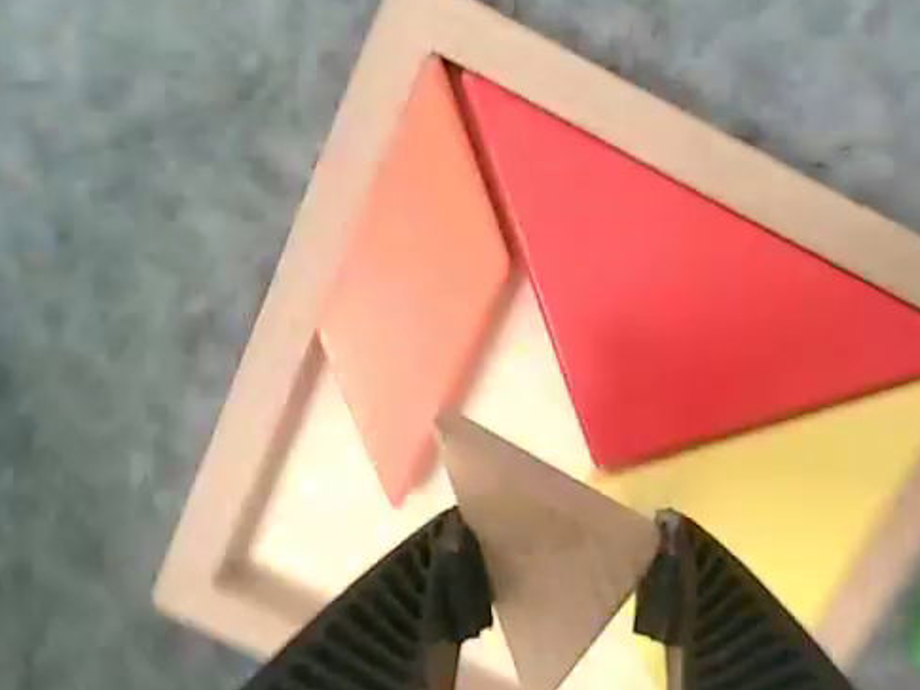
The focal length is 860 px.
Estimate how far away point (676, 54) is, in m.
0.14
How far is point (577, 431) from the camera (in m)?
0.16
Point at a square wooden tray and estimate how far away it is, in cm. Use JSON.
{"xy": [270, 395], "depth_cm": 15.2}
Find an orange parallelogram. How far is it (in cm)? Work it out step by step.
Pixel: (410, 289)
Opposite edges: (346, 252), (497, 317)
Size in pixels = √((497 - 346)² + (317 - 252)²) = 164 px
Real size ≈ 2.8 cm
Depth = focal length × real size / size in pixels = 860 × 2.8 / 164 = 14.7 cm
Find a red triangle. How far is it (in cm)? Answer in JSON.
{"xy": [685, 311], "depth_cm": 14.3}
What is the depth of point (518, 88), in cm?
13.6
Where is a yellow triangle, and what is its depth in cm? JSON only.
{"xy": [818, 499], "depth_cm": 15.1}
